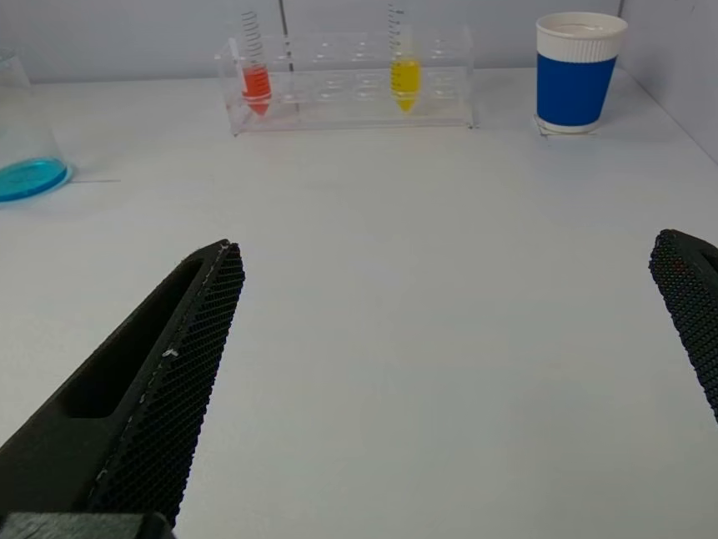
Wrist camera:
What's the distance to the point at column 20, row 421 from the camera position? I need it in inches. 11.0
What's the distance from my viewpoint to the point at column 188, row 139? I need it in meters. 0.543
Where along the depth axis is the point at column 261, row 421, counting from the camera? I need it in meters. 0.266
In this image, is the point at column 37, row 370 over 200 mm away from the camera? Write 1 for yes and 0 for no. 1
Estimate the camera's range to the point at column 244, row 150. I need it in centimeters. 51.2
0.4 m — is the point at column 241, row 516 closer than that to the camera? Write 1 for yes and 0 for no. 1
